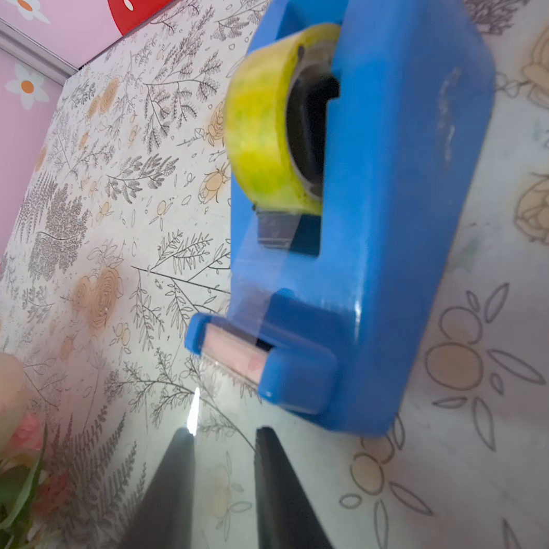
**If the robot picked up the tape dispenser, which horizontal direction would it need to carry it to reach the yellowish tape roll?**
left

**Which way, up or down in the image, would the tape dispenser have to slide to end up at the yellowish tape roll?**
down

